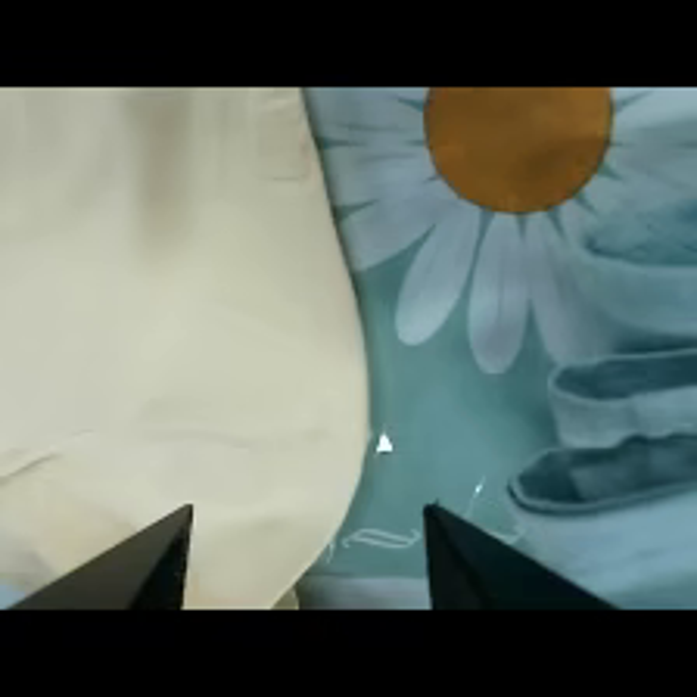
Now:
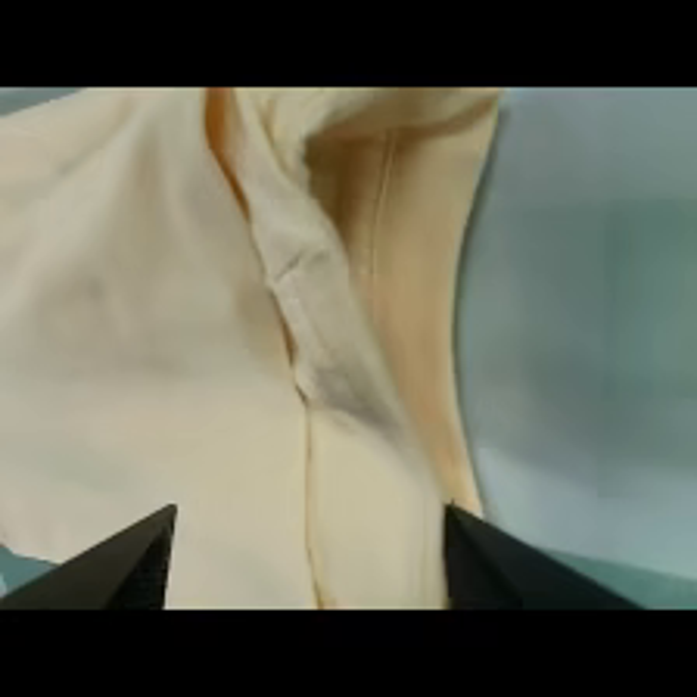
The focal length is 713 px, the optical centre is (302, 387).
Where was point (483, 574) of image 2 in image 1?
on the gripper
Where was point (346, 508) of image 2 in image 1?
out of view
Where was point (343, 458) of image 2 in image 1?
out of view
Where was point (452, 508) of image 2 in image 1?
on the gripper
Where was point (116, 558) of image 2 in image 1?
on the gripper
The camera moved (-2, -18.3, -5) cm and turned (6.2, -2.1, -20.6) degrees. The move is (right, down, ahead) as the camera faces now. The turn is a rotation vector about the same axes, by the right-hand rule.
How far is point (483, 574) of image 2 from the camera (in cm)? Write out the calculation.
In image 1: it moves with the camera, so can't triangulate
Depth by eye ≈ 16.5 cm
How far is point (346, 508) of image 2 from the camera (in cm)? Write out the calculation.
In image 1: out of view, so can't triangulate
Depth by eye ≈ 20.7 cm
